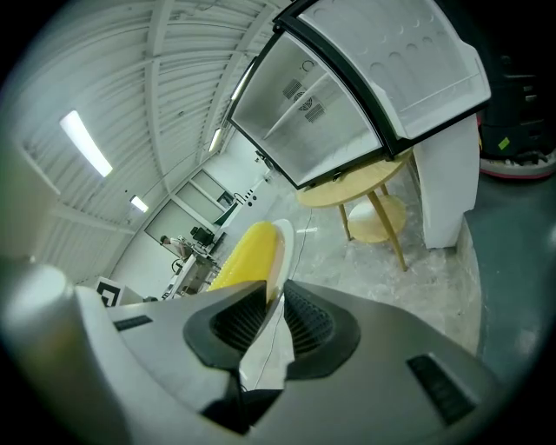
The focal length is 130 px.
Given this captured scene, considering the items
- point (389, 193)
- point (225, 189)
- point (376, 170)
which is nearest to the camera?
point (376, 170)

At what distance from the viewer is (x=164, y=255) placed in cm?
384.4

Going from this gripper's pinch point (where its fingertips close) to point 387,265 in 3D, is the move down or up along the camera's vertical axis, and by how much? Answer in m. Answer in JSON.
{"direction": "down", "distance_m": 0.251}

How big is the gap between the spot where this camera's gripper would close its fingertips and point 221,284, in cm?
4.6

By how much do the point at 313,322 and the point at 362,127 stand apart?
0.663 metres

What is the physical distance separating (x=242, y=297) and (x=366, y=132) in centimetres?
64.2

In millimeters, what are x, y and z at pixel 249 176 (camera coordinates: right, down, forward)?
(-1063, -1789, 5067)

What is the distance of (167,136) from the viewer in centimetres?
210.0

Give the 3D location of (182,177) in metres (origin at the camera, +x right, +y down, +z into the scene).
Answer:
(-3.710, -1.683, 4.390)

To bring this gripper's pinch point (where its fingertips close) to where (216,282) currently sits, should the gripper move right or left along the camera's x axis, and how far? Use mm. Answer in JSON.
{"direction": "left", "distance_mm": 52}

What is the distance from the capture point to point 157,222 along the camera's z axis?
156.62 inches

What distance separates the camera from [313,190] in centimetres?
57.4

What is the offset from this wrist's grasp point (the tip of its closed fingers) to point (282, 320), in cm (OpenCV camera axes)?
(6.6, 83.4, 89.2)

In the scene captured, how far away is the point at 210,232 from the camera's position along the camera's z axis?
16.033 ft

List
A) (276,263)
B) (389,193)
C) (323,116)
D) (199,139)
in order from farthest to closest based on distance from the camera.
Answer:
(199,139)
(389,193)
(323,116)
(276,263)

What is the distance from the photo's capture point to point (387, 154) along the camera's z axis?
0.958ft

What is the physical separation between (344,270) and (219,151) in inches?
231.64

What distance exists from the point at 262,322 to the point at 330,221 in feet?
4.763

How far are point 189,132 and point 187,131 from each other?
0.494 ft

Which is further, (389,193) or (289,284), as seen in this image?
(389,193)

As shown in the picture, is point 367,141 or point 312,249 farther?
point 312,249

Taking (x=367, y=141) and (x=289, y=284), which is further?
(x=367, y=141)

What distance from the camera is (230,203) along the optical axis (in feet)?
17.474

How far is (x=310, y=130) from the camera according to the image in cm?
55.6

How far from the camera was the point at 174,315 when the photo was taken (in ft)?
0.158

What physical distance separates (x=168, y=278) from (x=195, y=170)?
4.311 meters

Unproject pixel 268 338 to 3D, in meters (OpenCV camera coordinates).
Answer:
(-0.073, 1.056, 0.936)
